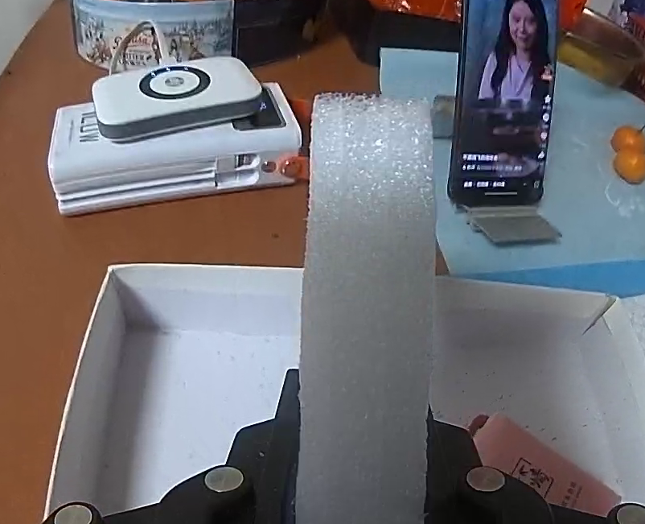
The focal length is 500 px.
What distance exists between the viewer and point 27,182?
0.278 meters

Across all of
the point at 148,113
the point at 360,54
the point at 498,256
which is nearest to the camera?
the point at 148,113

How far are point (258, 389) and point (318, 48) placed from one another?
1.150 ft

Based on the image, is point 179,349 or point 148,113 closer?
point 179,349

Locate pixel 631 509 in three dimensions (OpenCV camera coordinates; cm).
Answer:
(4.9, 4.0, 6.1)

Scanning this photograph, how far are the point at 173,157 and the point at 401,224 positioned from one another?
0.217m

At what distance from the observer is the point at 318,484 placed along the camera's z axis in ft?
0.215

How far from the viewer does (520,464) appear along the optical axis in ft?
0.565

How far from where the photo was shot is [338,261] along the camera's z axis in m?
0.070

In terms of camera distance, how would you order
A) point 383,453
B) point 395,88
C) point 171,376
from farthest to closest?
point 395,88, point 171,376, point 383,453

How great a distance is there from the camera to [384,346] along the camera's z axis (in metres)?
0.068

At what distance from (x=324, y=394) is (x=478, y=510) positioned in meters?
0.032

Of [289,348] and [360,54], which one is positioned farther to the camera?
[360,54]

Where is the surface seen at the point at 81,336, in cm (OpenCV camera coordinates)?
(-11.7, 3.5, 21.8)

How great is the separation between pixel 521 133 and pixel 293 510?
11.10 inches

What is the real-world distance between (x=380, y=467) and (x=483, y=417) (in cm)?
16.8

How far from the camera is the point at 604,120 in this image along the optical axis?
45.9 centimetres

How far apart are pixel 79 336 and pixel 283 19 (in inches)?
12.10

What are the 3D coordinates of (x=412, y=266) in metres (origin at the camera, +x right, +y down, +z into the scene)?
(0.013, 0.001, 0.070)

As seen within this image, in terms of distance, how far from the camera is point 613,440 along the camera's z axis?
0.691ft

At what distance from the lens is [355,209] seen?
0.071m

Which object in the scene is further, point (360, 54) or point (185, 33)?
point (360, 54)

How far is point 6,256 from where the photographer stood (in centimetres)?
23.8
